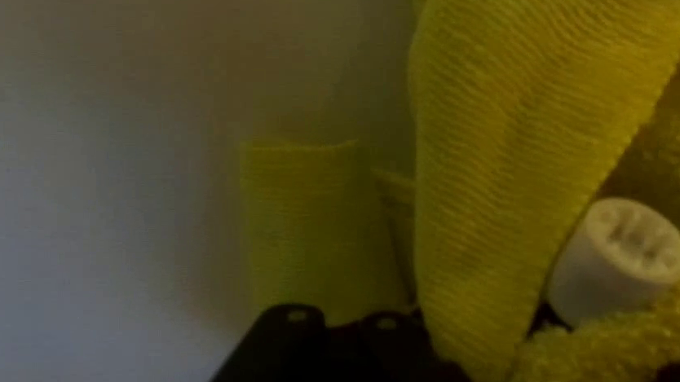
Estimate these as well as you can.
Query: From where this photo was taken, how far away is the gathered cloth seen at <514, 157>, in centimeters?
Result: Somewhere near 12.5 cm.
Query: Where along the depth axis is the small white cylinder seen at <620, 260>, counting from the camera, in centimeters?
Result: Estimated at 11.3 cm.
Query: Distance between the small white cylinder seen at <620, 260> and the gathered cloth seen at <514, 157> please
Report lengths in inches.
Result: Around 1.2 in.
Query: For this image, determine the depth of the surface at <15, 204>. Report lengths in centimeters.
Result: 19.8 cm, roughly.
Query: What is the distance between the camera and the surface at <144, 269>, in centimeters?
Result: About 20.1 cm.
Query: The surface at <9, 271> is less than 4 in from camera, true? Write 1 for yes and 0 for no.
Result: 0
